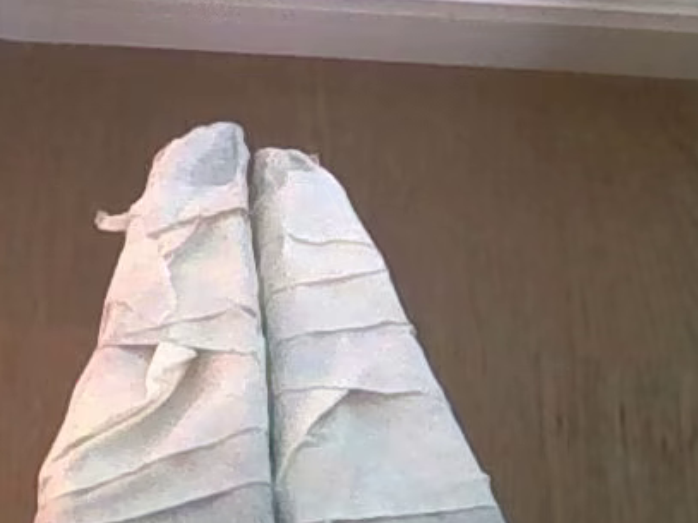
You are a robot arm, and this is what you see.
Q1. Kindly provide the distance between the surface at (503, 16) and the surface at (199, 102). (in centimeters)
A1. About 22.6 cm

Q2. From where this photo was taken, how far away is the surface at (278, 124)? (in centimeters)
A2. About 83.4 cm

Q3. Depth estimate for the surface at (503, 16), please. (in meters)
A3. About 0.832 m

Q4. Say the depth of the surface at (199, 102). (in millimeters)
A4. About 827 mm

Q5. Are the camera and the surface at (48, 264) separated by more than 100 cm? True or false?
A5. False

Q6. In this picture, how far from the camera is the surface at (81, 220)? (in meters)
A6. About 0.775 m

